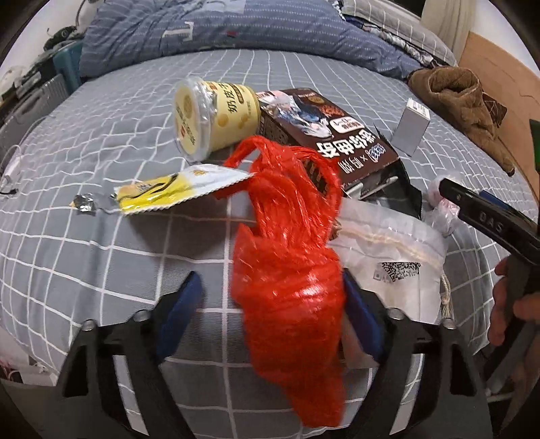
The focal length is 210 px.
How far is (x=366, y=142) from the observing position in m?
0.168

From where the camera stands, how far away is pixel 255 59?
0.483 m

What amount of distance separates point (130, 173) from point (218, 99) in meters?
0.120

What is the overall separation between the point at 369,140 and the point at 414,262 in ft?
0.411

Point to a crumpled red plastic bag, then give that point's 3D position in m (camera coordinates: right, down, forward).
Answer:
(287, 270), at (0.009, 0.021, 0.090)

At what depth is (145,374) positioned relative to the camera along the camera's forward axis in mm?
41

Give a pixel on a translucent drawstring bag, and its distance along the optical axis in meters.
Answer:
(388, 260), 0.107 meters

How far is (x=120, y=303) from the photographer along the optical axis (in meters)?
0.113

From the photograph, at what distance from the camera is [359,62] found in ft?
1.890

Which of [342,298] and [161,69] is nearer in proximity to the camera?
[342,298]

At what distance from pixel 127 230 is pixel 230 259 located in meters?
0.092

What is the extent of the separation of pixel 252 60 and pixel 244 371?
67.3 centimetres

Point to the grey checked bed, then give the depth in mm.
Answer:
(101,243), 135 mm

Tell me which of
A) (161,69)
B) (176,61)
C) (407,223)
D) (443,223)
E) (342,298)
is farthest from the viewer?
(176,61)

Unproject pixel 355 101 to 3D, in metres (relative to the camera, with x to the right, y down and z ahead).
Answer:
(0.175, -0.243, 0.339)

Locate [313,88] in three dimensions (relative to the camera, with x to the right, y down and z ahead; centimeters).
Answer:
(9.2, -26.9, 35.0)

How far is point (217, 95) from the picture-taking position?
14.9cm

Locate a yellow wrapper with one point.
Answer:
[175, 192]

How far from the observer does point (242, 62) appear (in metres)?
0.451

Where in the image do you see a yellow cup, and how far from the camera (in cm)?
(215, 118), 15.1 cm

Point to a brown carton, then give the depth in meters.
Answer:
(324, 135), 0.167 meters

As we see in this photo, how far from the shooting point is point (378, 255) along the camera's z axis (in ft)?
0.366

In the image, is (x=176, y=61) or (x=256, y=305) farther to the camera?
(x=176, y=61)
